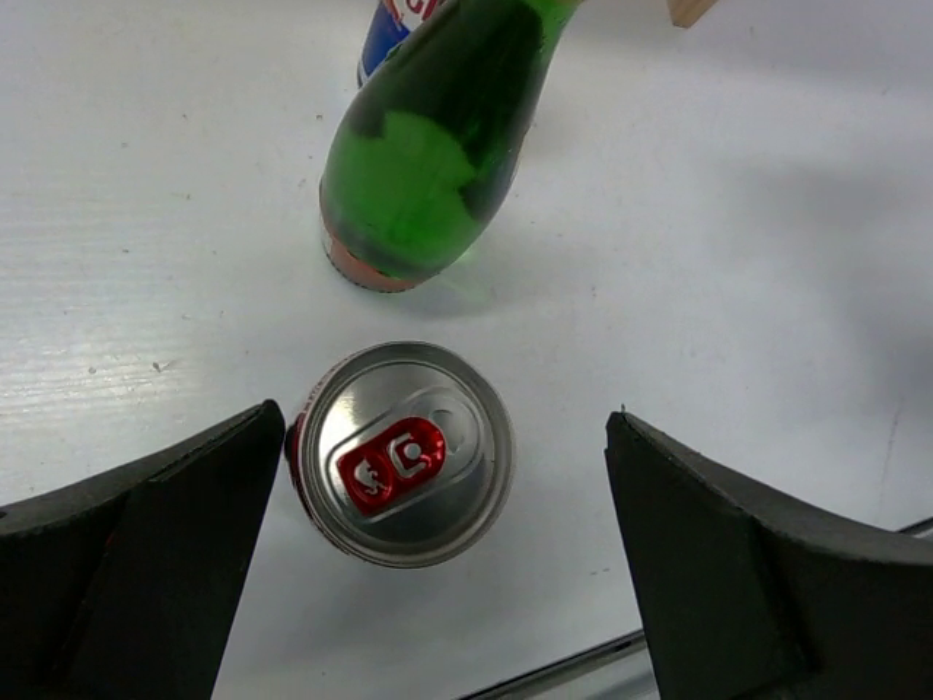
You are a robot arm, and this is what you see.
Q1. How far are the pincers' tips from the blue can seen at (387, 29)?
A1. 18.4 centimeters from the fingertips.

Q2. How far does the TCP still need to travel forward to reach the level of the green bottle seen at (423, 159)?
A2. About 7.6 centimeters.

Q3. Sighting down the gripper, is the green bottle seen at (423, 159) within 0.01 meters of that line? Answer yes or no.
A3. no

